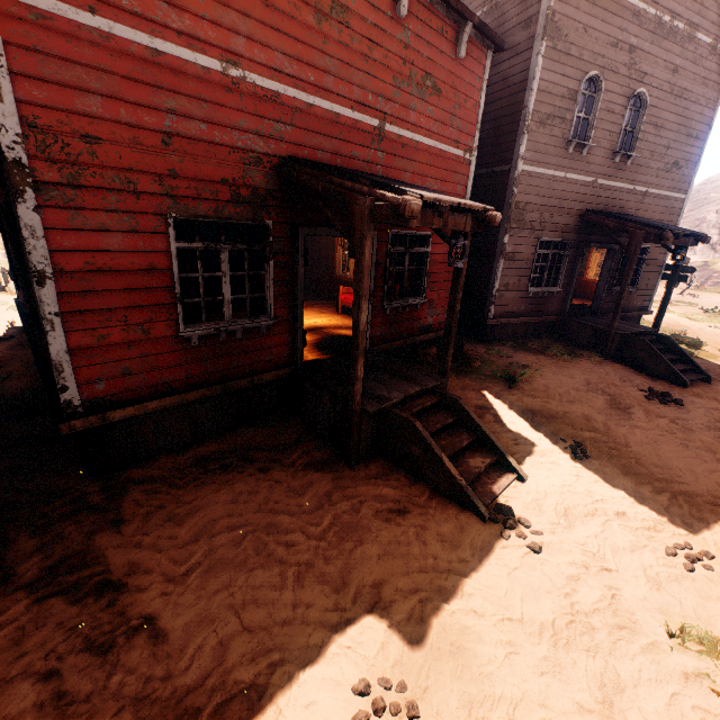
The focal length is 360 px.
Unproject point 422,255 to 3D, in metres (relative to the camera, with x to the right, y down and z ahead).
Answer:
(1.41, -2.34, 8.11)

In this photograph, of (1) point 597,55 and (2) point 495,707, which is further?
(1) point 597,55

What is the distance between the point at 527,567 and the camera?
3.82 metres

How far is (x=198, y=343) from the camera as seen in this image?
500 centimetres

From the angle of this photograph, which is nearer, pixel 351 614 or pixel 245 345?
pixel 351 614

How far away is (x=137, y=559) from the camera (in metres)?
3.62

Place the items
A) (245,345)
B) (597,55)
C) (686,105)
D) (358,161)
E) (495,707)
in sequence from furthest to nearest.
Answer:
(686,105) > (597,55) > (358,161) > (245,345) > (495,707)

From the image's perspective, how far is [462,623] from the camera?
320 cm

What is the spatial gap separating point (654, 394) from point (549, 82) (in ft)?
26.0

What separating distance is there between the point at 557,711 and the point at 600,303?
496 inches

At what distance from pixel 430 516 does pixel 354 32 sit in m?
6.89

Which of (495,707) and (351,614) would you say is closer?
(495,707)

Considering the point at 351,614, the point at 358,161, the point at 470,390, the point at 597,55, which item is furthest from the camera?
the point at 597,55

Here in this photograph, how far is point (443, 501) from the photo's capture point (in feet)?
15.4

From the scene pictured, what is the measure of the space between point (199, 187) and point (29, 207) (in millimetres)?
1699

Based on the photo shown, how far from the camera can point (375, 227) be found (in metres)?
6.71

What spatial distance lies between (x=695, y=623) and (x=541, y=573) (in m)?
1.32

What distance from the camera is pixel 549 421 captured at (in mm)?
6715

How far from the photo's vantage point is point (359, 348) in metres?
4.61

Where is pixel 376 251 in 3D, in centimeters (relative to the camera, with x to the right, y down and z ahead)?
(31, -209, 691)

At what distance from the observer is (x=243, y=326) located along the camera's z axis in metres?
5.35

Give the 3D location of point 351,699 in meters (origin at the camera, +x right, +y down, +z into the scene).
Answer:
(-0.06, 2.49, 2.65)

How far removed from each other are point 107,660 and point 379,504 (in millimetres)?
2857
